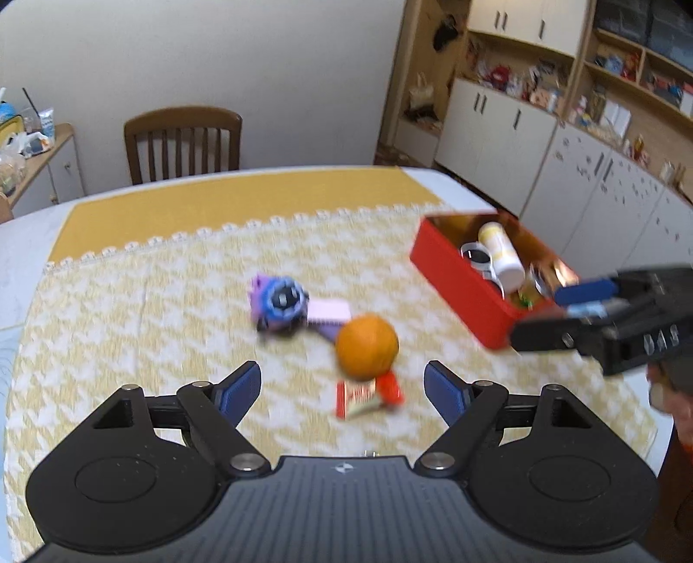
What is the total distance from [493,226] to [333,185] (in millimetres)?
283

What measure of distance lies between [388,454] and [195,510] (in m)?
0.212

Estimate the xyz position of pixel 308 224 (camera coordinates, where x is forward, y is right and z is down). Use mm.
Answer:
(448, -49, -91)

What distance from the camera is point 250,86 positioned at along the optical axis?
97.3 centimetres

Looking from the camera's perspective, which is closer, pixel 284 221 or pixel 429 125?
pixel 284 221

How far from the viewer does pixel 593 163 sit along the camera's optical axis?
1.384 m

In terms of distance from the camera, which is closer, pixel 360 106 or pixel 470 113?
pixel 360 106

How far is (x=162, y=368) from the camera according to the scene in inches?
9.73

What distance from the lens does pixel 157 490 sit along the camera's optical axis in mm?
46

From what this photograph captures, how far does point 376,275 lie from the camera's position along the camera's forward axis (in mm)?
386

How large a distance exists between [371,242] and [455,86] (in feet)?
8.088

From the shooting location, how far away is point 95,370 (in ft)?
0.743

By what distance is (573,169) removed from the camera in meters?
1.524

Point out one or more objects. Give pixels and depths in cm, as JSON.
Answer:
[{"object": "blue-purple toy", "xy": [280, 304], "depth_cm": 27.5}, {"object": "red wrapper", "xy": [367, 395], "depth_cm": 24.5}, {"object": "red tin", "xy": [454, 276], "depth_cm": 34.6}, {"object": "pink block", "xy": [328, 309], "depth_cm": 30.8}]

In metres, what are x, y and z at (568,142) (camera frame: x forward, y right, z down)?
(1.491, 1.392, -0.905)

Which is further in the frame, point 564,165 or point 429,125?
point 429,125

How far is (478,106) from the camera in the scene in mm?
2020

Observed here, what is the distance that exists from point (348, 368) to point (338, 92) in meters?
1.228
